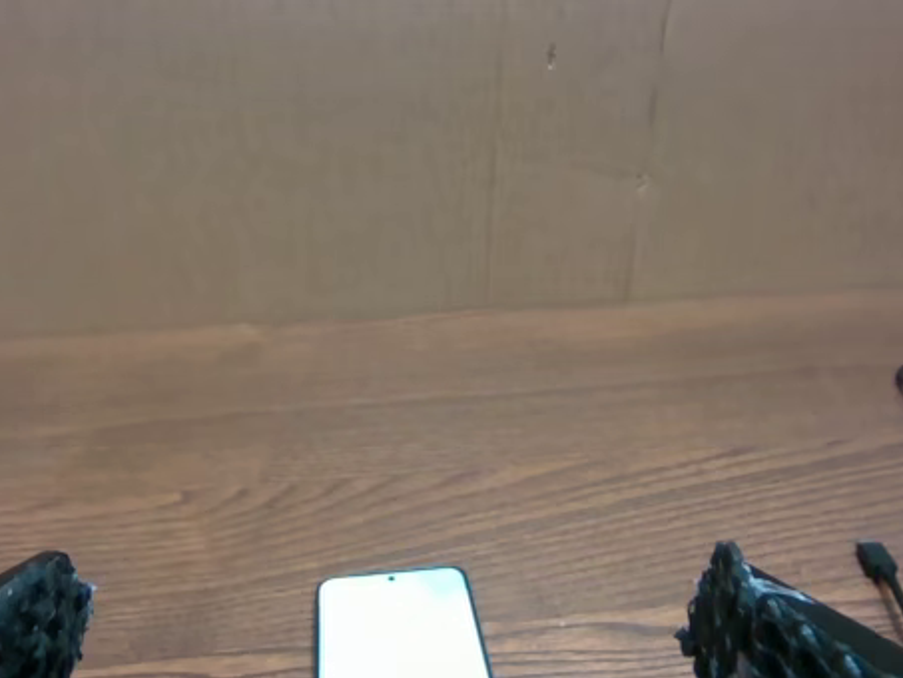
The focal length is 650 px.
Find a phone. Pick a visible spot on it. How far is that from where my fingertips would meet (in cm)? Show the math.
Where the fingertips would meet: at (392, 589), depth ≈ 9.5 cm
Phone: at (403, 661), depth ≈ 28.4 cm
Ahead = object depth − fingertip depth = 28.4 − 9.5 = 18.9 cm
Right of the fingertips ≈ 0.3 cm
Down from the fingertips ≈ 9.8 cm
Distance = √(ahead² + right² + down²) = √(18.9² + 0.3² + 9.8²) = 21.3 cm
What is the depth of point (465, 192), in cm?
59.8
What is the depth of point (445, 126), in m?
0.571
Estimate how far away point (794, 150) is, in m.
0.611
